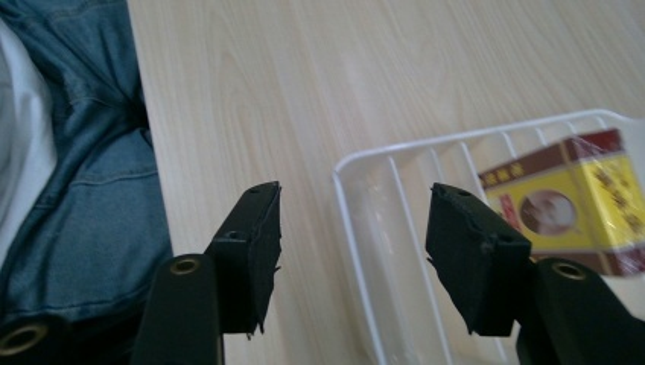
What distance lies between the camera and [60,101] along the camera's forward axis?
0.35 m

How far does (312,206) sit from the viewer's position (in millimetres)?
248

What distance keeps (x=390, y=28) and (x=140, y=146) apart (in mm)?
280

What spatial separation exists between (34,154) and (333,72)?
0.940 feet

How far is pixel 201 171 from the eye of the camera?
0.810 feet

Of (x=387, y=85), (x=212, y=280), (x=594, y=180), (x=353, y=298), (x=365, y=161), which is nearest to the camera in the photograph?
(x=212, y=280)

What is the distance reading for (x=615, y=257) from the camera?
130 millimetres

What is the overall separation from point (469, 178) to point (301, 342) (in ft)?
0.59

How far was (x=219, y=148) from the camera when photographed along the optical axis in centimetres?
25.4

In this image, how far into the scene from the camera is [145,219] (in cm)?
31.9

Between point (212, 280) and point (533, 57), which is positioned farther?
point (533, 57)

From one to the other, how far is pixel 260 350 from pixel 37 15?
43.0 cm

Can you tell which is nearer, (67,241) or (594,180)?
(594,180)

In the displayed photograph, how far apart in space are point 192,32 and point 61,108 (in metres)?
0.18

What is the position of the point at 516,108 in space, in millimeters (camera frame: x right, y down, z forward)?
(173, -66, 293)

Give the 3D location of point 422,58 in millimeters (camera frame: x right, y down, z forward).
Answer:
(90, -112, 298)

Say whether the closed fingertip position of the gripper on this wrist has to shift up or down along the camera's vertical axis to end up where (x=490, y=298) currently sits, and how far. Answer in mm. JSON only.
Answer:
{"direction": "down", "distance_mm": 19}

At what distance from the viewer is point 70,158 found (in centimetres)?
33.0

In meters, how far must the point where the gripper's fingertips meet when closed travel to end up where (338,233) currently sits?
0.14

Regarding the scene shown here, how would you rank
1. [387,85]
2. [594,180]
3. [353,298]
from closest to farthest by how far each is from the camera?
1. [594,180]
2. [353,298]
3. [387,85]

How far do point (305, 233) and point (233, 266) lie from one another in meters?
0.17

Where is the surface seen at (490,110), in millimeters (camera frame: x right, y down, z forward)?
(148, -63, 290)

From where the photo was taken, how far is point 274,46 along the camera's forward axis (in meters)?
0.28

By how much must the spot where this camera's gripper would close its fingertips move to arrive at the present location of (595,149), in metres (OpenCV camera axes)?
(0.104, -0.020, 0.023)

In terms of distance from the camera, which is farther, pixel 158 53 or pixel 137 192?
pixel 137 192

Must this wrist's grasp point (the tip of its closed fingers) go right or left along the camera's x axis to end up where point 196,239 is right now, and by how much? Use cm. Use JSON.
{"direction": "left", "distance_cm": 9.7}

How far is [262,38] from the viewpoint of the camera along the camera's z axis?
0.29 m
